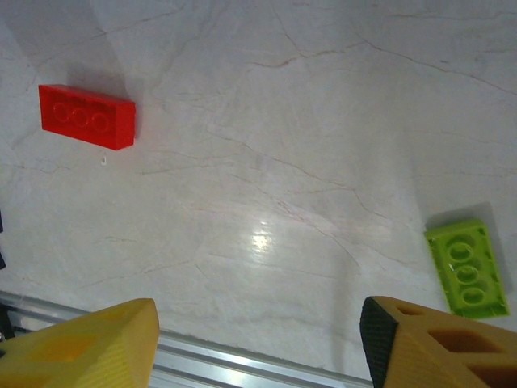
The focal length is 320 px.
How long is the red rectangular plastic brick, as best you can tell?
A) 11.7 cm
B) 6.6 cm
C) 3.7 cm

B

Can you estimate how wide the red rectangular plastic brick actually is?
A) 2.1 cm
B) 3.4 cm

B

